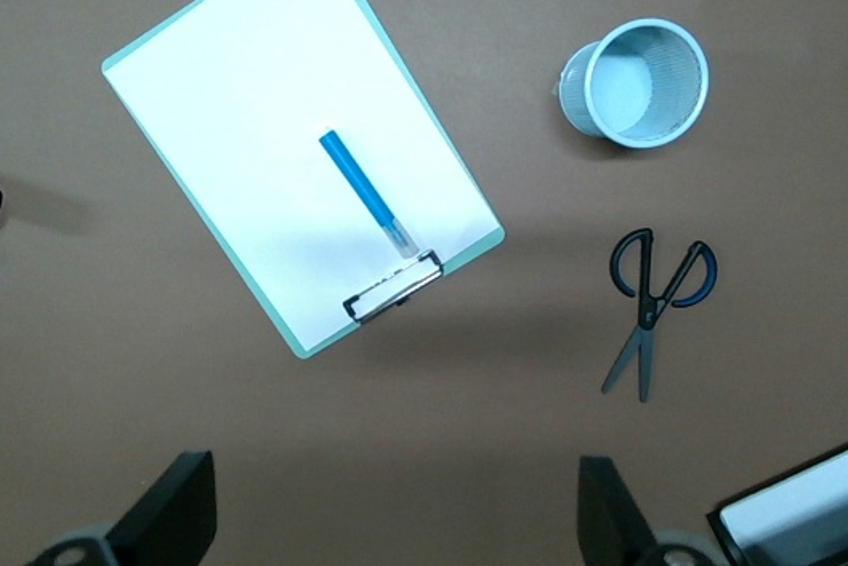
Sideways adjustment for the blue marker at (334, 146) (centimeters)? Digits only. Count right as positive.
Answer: -7.8
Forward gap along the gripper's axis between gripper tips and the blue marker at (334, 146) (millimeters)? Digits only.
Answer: 377
